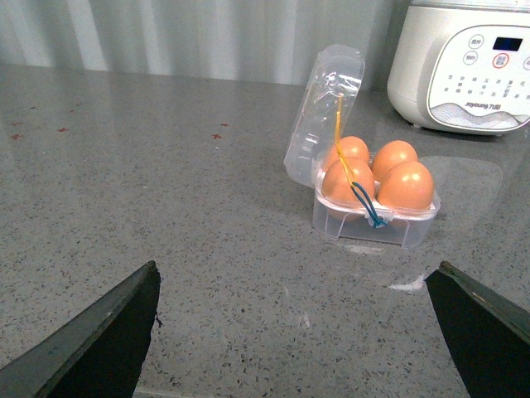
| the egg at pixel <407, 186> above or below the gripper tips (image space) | above |
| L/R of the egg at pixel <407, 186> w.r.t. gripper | right |
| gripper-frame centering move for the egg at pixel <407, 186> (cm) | 10.1 right / 4.5 down |
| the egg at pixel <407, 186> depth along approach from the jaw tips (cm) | 14.7 |
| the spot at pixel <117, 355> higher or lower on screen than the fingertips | lower |
